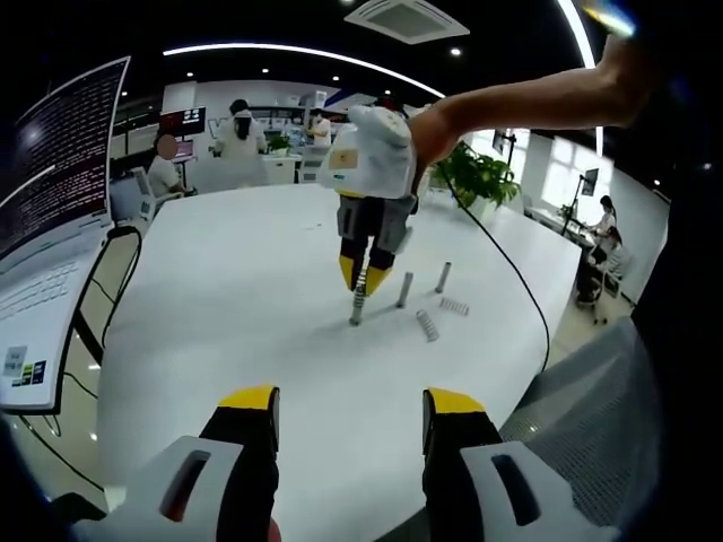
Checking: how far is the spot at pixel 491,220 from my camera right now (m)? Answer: I'd estimate 1.074m.
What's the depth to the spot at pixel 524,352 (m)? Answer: The depth is 0.300m.
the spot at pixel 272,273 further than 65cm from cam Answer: no
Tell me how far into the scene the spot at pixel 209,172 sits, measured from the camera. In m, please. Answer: Approximately 0.992m.
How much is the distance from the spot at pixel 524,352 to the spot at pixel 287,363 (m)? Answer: roughly 0.351m
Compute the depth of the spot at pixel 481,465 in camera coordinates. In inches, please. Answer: About 1.8in.
